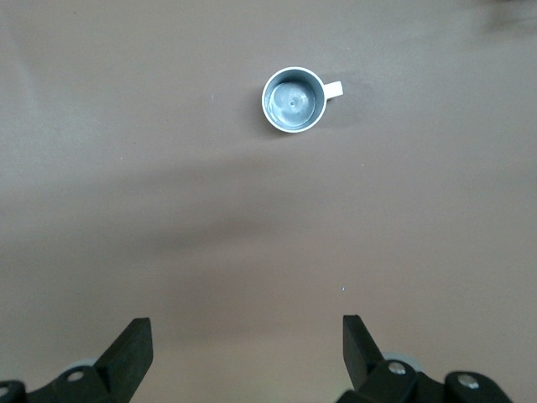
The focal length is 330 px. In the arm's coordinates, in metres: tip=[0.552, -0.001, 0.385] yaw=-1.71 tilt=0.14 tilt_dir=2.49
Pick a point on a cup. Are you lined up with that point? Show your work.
Cup: pixel (295, 94)
Where the gripper would land: (278, 182)
Offset right in the picture ≈ 0.028 m
Offset up in the picture ≈ 0.140 m
Picture right, in the arm's axes = (cos(yaw), sin(yaw)) = (cos(-1.71), sin(-1.71)) = (-0.139, -0.990)
Picture up, in the arm's axes = (-sin(yaw), cos(yaw)) = (0.990, -0.139)
Move = offset right × picture right + offset up × picture up = 0.028 × (-0.139, -0.990) + 0.140 × (0.990, -0.139) = (0.135, -0.047) m
Goal = tip + move = (0.552, -0.001) + (0.135, -0.047) = (0.687, -0.048) m
Distance to move = √(0.135² + (-0.047)²) = 0.143 m
Lined up (within 0.02 m)? 0.143 ≥ 0.02, so no
